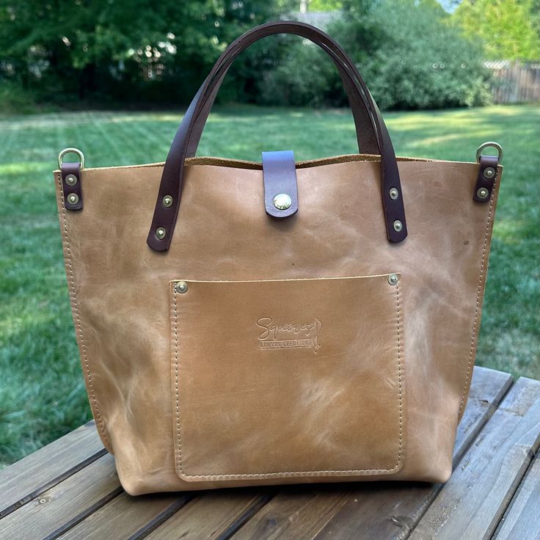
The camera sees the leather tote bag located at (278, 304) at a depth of 745 mm.
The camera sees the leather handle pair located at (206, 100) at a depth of 786 mm.
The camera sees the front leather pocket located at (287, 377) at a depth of 748 mm.
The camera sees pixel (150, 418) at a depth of 749 mm.
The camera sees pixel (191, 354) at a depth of 743 mm.
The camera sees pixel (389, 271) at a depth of 762 mm.
